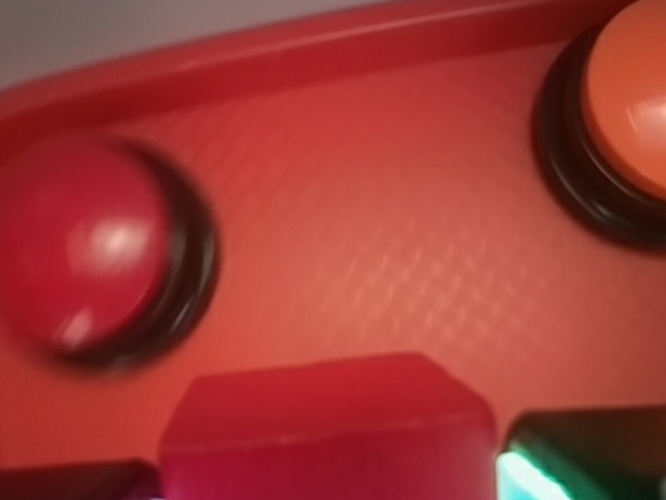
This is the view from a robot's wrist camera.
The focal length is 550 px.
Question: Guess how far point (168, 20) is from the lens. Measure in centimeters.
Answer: 22.6 centimeters

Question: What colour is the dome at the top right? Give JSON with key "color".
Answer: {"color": "orange"}

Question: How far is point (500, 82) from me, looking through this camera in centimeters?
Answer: 21.7 centimeters

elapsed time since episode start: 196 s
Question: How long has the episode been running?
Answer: 196 s

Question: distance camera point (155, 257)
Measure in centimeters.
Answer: 19.4 centimeters

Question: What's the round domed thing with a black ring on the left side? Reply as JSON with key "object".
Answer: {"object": "push button"}

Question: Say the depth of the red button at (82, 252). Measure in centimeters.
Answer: 19.0 centimeters

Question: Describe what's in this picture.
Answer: A blurry close-up of a red textured tray holding two domed push buttons with black bases, one red and one orange, with parts of what looks like a gripper at the bottom edge.

